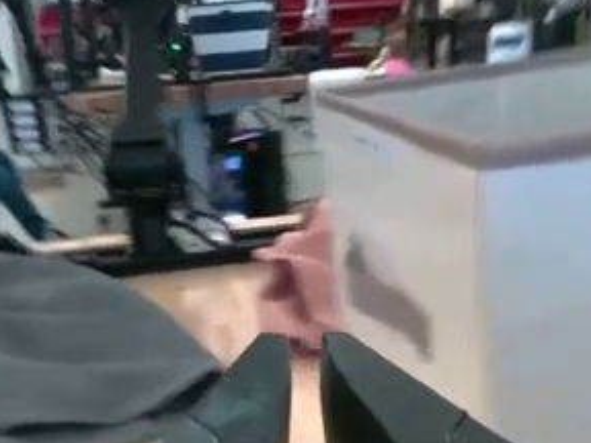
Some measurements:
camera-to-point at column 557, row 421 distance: 0.269 metres
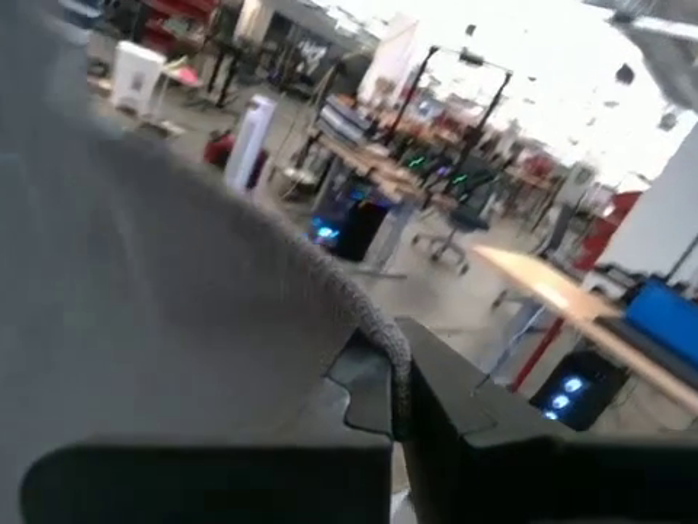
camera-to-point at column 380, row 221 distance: 3.558 metres
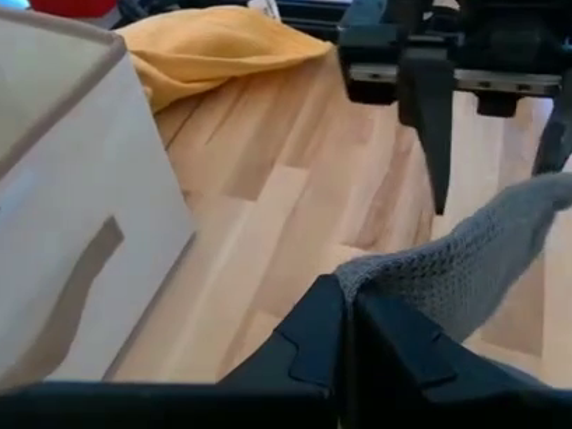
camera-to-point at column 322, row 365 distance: 0.063 metres
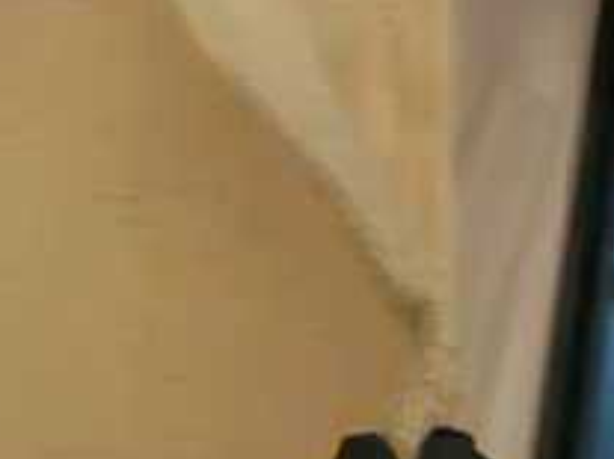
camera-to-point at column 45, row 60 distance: 0.227 metres
